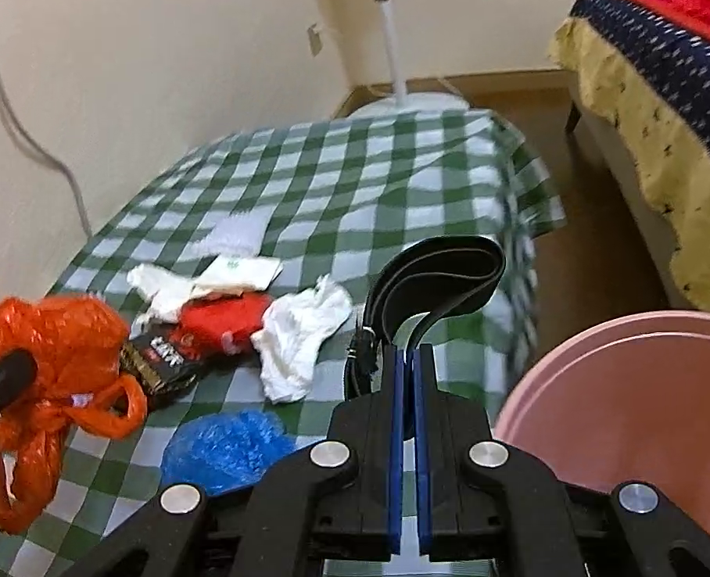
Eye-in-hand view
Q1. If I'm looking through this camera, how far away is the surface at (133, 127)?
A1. 24.1 inches.

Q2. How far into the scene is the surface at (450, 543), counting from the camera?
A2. 2.7 inches.

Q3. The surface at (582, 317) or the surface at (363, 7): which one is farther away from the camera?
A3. The surface at (363, 7).

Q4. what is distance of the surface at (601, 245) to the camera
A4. 33.9 inches.

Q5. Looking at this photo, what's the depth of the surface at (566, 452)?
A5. 13.1 inches.

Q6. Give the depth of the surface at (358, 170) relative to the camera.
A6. 21.0 inches.

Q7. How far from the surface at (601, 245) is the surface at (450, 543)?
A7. 36.7 inches.

